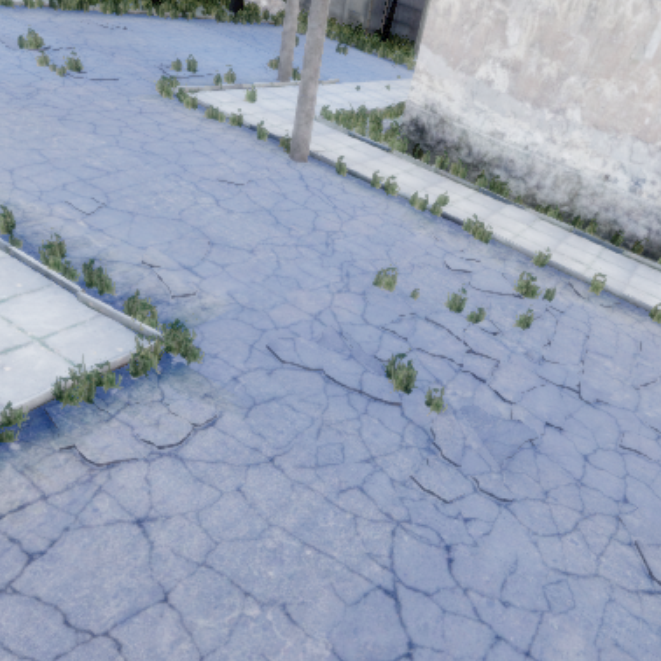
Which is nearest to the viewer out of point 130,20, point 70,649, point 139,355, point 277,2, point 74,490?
point 70,649

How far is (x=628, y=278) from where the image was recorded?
13.8 m

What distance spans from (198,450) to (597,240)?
43.3 feet

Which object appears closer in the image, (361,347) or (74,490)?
(74,490)

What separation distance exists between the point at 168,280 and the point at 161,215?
2474 millimetres

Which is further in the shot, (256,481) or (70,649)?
(256,481)

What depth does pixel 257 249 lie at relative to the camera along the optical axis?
1103 centimetres

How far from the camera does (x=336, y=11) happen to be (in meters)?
39.0

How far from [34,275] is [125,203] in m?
3.08

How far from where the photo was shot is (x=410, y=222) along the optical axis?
1375cm

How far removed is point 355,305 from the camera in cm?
1000

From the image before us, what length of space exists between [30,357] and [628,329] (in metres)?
10.8

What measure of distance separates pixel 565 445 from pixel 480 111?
39.6ft

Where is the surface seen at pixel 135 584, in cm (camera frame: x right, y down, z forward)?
(-177, 233, 501)

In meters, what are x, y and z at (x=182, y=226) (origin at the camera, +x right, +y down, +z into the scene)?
(-2.71, -1.86, 11.18)

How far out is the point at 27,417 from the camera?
6.52 metres

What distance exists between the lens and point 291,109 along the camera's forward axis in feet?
65.1

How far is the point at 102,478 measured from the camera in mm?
5972

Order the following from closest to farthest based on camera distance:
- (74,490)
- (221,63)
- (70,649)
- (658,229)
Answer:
(70,649) < (74,490) < (658,229) < (221,63)

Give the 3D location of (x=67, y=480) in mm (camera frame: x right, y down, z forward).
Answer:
(-2684, 1569, 5881)

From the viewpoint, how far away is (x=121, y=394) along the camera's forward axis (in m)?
7.03

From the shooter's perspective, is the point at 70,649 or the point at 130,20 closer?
the point at 70,649

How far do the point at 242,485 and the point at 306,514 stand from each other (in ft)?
2.64
